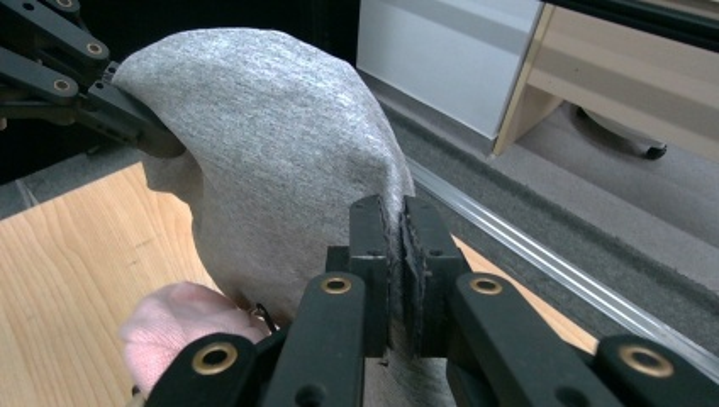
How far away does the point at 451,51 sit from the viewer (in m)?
1.37

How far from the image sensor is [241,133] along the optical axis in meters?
0.11

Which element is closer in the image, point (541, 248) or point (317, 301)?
point (317, 301)

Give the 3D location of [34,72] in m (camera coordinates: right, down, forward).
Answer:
(-0.117, -0.047, 0.132)

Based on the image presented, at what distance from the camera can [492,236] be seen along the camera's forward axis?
119.9 centimetres

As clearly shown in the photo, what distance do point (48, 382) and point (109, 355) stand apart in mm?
49

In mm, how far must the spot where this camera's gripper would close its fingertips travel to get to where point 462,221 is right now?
1178

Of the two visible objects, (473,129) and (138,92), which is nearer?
(138,92)

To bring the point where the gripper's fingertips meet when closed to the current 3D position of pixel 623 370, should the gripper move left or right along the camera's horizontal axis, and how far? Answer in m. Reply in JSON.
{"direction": "right", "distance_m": 0.028}

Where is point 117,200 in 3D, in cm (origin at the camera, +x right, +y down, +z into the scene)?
(-31.3, -0.3, 47.6)

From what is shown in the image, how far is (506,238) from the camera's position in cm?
119.2

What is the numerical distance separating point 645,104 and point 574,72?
214 mm

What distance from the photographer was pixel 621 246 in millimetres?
1173

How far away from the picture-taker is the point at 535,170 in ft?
4.65

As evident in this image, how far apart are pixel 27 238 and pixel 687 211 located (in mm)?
1762

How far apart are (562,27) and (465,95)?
0.40 meters

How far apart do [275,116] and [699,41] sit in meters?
0.86

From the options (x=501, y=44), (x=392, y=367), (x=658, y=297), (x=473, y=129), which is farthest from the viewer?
(x=473, y=129)

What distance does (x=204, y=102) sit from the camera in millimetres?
115

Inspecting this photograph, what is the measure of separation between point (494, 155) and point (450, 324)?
1501 mm

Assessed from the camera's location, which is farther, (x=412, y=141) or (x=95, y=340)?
(x=412, y=141)

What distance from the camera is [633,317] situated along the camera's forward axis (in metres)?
1.01

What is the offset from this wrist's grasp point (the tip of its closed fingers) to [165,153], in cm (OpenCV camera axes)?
(-9.6, -2.9, 5.3)

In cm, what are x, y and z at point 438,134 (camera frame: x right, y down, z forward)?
(33.7, -28.9, 156.1)

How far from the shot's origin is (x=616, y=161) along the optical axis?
1.46m

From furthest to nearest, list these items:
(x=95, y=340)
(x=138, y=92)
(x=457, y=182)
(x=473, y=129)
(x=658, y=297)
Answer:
(x=473, y=129)
(x=457, y=182)
(x=658, y=297)
(x=95, y=340)
(x=138, y=92)

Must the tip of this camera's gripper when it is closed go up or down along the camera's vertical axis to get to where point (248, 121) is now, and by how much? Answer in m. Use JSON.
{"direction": "up", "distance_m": 0.031}
